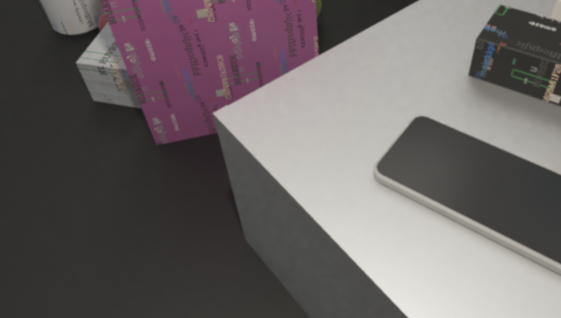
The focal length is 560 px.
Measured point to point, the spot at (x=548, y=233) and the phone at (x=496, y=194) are 0.040m apart.
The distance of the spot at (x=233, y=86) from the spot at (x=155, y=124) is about 0.105m.
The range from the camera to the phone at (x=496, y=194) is 0.362m.
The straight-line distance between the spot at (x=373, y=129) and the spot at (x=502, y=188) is 0.103m.
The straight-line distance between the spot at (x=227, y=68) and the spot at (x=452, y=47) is 0.252m.
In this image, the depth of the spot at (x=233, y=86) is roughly 0.640m.
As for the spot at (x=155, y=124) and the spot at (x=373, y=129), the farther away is the spot at (x=155, y=124).
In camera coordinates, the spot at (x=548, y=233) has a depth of 0.340m.
